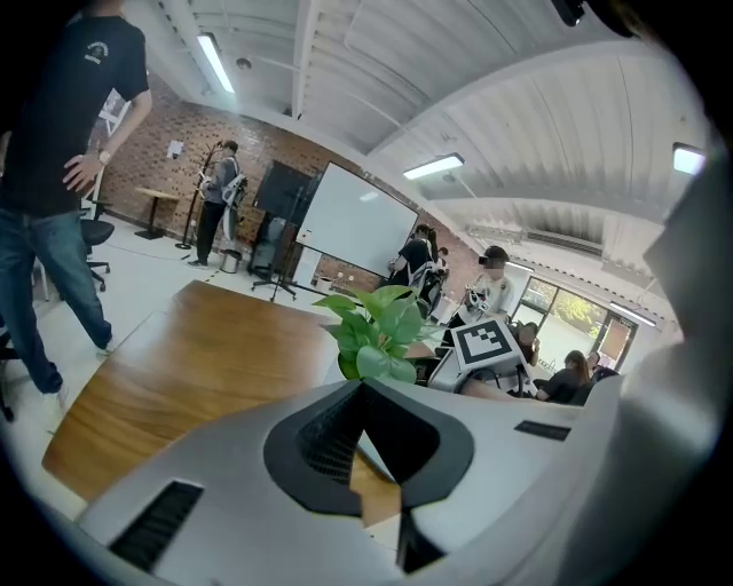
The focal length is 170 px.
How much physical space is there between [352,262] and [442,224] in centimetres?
340.4

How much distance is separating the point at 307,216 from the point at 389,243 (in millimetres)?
969

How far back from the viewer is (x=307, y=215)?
1.58m

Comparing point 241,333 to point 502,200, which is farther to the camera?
point 502,200

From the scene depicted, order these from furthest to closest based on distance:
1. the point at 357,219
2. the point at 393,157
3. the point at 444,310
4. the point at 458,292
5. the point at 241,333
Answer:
the point at 458,292
the point at 444,310
the point at 393,157
the point at 357,219
the point at 241,333

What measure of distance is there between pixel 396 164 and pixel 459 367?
382.0cm

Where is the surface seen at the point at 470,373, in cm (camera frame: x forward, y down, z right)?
(15.3, 8.7, 11.0)

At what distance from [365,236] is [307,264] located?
4.469 ft

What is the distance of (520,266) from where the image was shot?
12.579ft

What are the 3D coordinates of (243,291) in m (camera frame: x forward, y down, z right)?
(1.883, 0.010, -1.487)

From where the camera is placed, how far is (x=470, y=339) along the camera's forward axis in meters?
0.18

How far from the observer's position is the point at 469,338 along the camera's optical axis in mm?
179

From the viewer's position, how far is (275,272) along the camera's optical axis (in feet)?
8.66

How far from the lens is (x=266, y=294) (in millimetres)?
2080

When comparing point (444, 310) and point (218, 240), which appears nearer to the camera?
point (218, 240)

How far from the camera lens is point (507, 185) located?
80.56 inches

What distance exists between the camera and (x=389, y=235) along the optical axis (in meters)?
1.97

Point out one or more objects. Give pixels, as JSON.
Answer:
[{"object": "plant", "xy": [378, 333]}]
